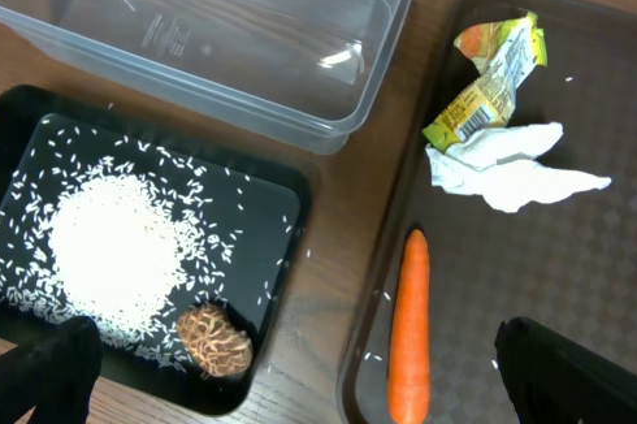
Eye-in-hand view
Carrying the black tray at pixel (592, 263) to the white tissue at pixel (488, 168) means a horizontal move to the left in the frame.
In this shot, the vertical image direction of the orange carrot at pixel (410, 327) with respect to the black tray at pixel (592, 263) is down.
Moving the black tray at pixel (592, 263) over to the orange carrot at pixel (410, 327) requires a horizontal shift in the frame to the left.
